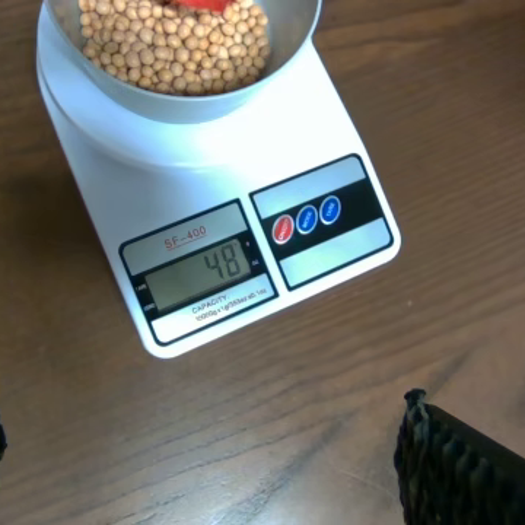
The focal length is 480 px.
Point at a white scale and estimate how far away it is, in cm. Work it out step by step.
Pixel: (239, 210)
Edges: (82, 193), (333, 88)
Size in the image = sqrt((333 - 82)^2 + (193 - 88)^2) = 272 px
Real size: about 14.9 cm
Distance from the camera = focal length * real size / size in the image = 480 * 14.9 / 272 = 26.3 cm
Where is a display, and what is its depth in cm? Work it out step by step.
Pixel: (210, 269)
Edges: (152, 294), (244, 255)
Size in the image = sqrt((244 - 152)^2 + (294 - 255)^2) = 100 px
Real size: about 5.1 cm
Distance from the camera = focal length * real size / size in the image = 480 * 5.1 / 100 = 24.5 cm
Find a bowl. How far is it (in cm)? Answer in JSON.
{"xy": [181, 114], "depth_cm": 20.4}
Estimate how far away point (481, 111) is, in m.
0.301
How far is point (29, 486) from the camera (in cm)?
22.8
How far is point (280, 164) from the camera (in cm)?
25.3
